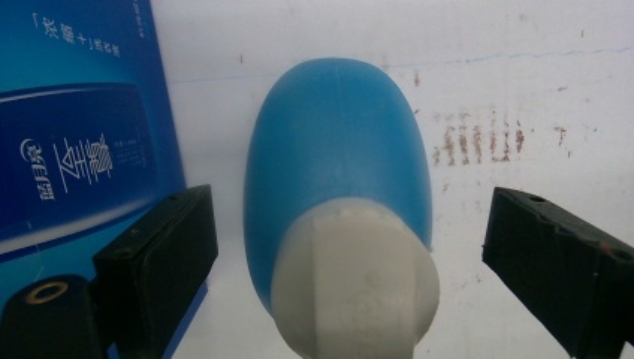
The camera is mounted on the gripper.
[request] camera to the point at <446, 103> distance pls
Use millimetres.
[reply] 242 mm
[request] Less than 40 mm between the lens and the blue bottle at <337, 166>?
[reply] No
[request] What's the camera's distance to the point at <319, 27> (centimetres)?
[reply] 22.5 cm
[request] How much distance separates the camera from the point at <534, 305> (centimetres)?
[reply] 7.8 cm
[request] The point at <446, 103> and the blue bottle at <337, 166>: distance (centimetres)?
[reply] 19.8 cm
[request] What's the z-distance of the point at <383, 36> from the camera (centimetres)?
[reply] 22.9 cm
